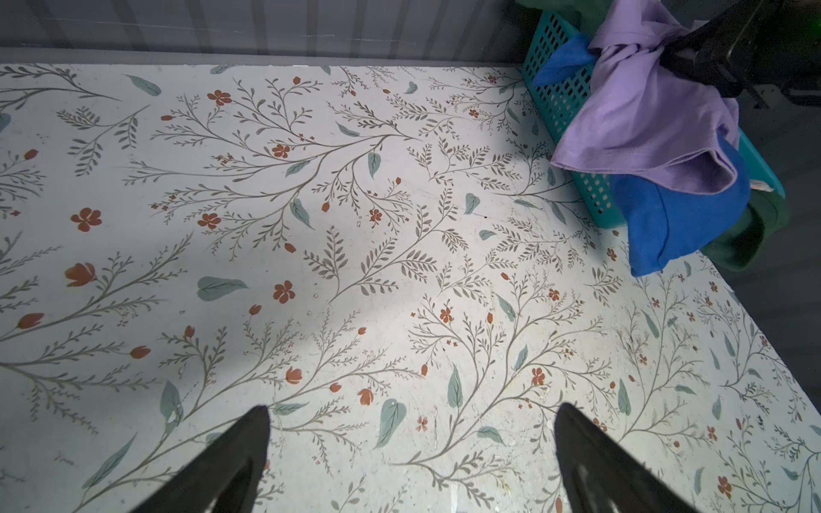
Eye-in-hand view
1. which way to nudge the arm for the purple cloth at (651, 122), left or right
Hmm, right.
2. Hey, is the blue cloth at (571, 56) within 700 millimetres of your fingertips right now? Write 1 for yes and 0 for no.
1
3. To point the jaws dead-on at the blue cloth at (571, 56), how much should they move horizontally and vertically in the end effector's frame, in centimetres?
Move 18.6 centimetres to the right and 13.2 centimetres up.
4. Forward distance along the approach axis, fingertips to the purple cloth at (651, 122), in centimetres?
That'd be 25.7 centimetres.
